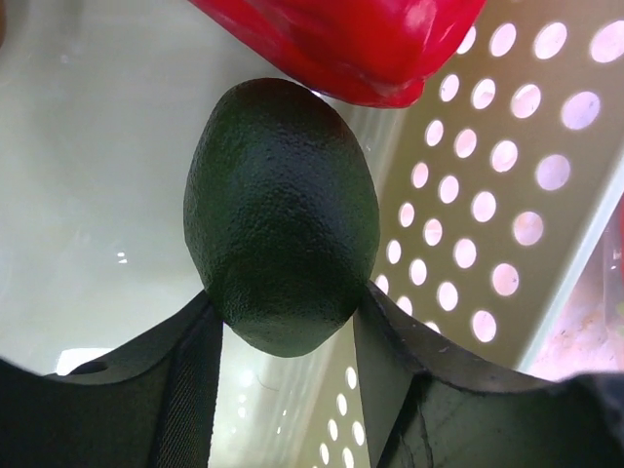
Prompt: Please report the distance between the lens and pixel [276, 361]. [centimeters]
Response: 18.8 cm.

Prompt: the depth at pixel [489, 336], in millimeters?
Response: 121 mm.

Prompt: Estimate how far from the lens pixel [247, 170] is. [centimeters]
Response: 10.4 cm.

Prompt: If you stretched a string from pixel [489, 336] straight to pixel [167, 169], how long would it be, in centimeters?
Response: 11.3 cm.

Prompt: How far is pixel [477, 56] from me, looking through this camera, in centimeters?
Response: 13.3 cm.

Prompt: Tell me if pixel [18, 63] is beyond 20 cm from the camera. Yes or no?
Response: No.

